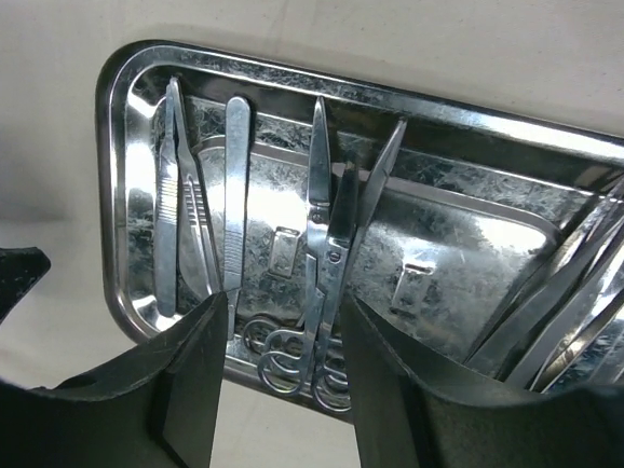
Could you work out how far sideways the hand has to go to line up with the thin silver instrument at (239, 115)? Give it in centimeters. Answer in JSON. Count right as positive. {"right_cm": -1.9}
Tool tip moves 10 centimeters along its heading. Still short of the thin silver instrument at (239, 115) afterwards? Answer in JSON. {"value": false}
